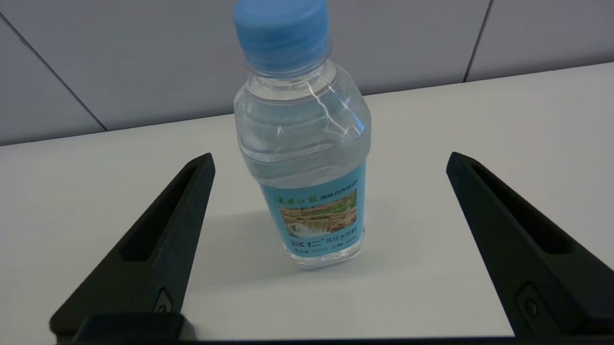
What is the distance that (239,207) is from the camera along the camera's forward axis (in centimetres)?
26.5

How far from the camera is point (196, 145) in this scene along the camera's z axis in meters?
0.316

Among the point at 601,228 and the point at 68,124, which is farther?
the point at 68,124

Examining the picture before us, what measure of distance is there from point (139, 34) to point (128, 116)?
0.104 meters

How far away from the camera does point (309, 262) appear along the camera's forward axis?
0.212 m

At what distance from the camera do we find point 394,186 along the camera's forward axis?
10.27 inches

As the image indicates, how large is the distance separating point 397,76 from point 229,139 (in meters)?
0.185

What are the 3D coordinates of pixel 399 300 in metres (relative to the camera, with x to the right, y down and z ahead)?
(0.059, 0.083, 0.206)

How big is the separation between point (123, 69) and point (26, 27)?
0.233 feet

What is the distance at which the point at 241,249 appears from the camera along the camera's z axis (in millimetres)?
241

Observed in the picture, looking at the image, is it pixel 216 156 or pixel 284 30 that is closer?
pixel 284 30

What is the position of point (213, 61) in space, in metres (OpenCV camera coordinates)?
(-0.093, -0.109, 0.291)

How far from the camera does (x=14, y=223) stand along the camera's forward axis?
11.06 inches

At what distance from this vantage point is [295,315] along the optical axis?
0.680 feet

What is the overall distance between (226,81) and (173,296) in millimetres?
269

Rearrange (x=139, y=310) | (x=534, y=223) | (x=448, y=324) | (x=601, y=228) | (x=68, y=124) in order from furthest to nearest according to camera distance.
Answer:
(x=68, y=124), (x=601, y=228), (x=448, y=324), (x=534, y=223), (x=139, y=310)

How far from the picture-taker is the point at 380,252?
22.7 cm
